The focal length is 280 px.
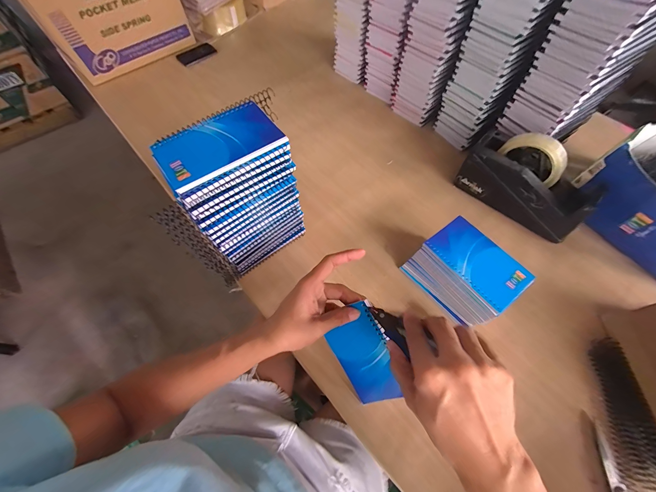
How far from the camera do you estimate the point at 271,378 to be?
564 millimetres

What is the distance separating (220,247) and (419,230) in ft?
1.12

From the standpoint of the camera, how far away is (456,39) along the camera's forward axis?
1.667ft

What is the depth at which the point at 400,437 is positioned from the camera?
355 millimetres

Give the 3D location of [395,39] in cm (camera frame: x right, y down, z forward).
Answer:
(14.2, -43.7, 59.2)

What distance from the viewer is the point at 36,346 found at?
1506 millimetres

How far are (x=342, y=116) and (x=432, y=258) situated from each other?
464 millimetres

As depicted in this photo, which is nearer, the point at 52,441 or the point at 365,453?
the point at 52,441

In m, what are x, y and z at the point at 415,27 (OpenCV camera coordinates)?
(0.169, -0.421, 0.538)

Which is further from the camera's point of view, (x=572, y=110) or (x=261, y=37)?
(x=261, y=37)

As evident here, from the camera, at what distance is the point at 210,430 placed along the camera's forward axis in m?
0.49

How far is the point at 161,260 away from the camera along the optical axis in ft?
5.56

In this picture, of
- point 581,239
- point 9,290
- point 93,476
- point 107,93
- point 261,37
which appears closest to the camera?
point 93,476

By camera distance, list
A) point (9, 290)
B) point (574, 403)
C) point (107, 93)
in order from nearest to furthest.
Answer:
point (574, 403)
point (107, 93)
point (9, 290)

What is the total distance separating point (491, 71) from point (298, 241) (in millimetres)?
450

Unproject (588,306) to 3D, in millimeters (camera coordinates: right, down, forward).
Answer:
(415, 97, 446)

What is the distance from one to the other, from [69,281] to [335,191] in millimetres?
2035

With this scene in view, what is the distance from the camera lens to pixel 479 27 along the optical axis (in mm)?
468

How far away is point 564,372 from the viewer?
395 millimetres

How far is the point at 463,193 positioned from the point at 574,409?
0.38 m

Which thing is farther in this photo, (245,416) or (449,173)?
(449,173)

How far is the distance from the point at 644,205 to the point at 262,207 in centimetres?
55.1

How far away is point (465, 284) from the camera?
39.8 cm
